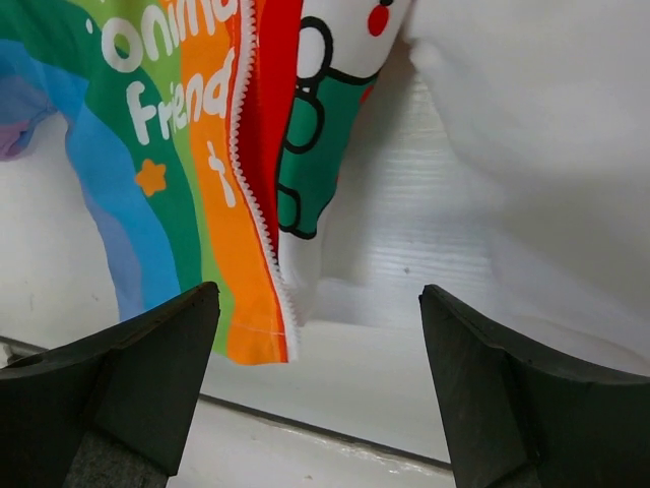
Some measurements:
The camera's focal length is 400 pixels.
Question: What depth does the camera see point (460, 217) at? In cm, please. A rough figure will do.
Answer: I'd say 20 centimeters.

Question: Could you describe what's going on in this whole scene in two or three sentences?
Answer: Two dark gripper jaws reach in from the bottom corners over a pale surface. At the upper left is a piece of cloth with wavy rainbow-coloured bands, white lettering and a small orange star, edged with a white toothed strip. Next to it is a white printed piece with green and red parts and black outlines, and plain white material fills the right side.

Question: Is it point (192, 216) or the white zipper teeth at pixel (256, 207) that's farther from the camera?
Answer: Point (192, 216), I'd say.

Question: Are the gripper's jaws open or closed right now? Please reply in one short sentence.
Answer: The gripper is open.

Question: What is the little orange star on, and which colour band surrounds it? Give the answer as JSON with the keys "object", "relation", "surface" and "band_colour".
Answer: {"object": "orange star", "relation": "on", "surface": "multicoloured cloth", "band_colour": "dark green"}

